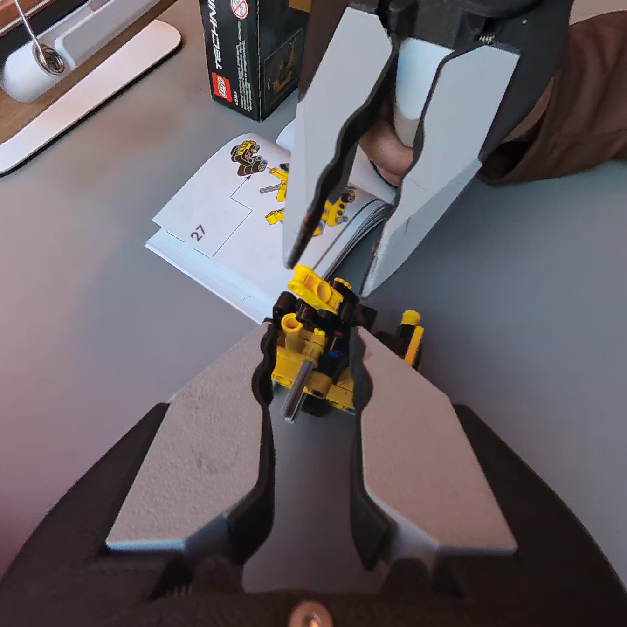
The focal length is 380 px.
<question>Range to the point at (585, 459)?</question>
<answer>16.9 centimetres</answer>
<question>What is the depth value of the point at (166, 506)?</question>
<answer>6.5 centimetres</answer>
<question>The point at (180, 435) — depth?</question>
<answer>8.1 centimetres</answer>
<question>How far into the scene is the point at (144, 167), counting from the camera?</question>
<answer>26.4 centimetres</answer>
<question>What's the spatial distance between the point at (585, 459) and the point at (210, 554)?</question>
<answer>18.6 centimetres</answer>
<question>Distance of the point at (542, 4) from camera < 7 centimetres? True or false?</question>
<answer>False</answer>
